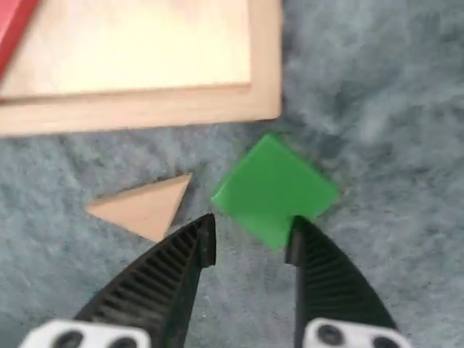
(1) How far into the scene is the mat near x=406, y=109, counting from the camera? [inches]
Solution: 4.6 inches
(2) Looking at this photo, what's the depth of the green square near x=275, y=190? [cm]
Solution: 12.3 centimetres
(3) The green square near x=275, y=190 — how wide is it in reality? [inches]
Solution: 1.2 inches
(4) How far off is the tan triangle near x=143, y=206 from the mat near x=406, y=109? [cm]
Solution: 10.5 centimetres
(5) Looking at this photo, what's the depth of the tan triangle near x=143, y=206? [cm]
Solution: 12.8 centimetres
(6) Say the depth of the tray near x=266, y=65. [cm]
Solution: 10.5 centimetres
